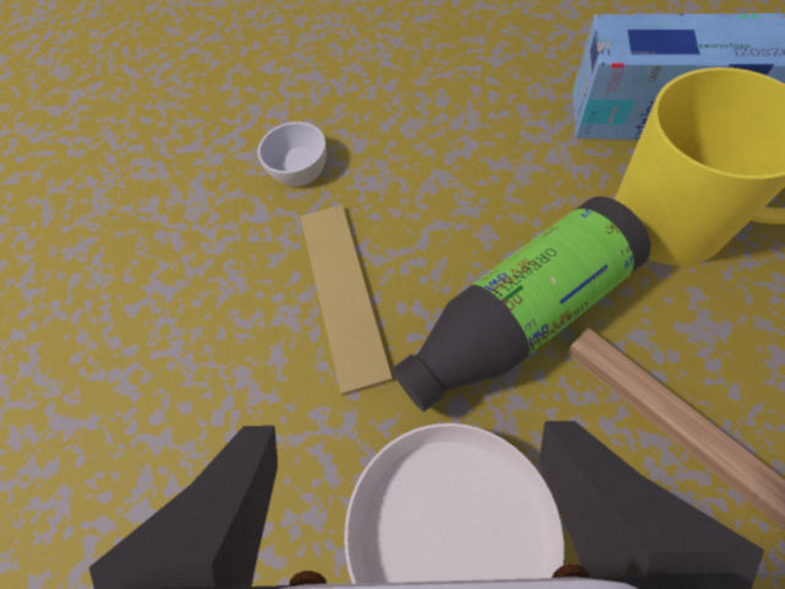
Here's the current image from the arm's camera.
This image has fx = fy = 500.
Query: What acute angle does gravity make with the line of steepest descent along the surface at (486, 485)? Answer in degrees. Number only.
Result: 90
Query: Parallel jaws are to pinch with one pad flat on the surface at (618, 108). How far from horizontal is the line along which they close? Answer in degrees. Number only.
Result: 0
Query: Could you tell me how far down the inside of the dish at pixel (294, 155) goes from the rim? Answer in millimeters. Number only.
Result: 20
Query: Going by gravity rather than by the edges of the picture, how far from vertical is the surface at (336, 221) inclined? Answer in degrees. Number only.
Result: 90
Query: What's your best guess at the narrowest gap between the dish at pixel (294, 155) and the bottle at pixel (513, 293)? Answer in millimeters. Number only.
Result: 153
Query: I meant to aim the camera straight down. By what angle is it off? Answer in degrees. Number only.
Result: 28
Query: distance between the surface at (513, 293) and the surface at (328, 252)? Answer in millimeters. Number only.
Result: 140
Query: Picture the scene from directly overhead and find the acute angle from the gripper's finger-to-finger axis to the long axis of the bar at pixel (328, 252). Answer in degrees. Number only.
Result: 76
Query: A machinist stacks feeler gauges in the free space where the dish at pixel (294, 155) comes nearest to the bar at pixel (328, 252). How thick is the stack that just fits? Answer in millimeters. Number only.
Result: 28
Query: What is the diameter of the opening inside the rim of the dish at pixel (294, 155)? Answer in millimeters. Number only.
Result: 48
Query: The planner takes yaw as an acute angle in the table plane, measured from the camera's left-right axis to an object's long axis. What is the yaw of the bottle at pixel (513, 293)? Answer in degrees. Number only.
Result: 37
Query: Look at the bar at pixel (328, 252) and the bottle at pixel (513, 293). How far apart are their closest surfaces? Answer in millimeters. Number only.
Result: 12
